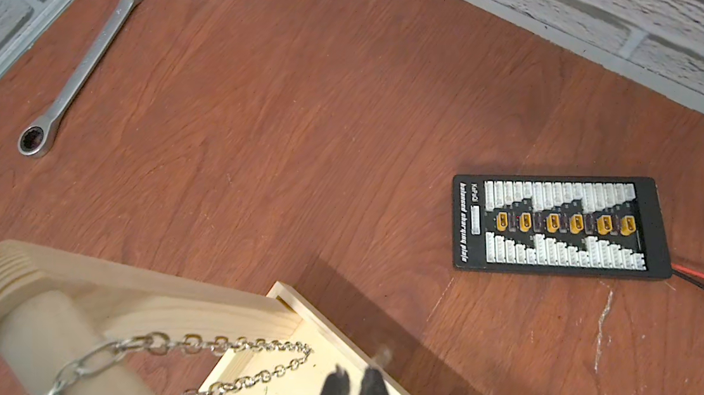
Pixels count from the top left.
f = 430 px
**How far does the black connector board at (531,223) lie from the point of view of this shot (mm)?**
Close to 311 mm.

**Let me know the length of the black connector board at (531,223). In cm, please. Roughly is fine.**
Maybe 14 cm.

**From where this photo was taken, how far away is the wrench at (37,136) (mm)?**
About 425 mm.

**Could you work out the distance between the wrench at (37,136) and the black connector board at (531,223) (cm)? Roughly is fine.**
I get 46 cm.

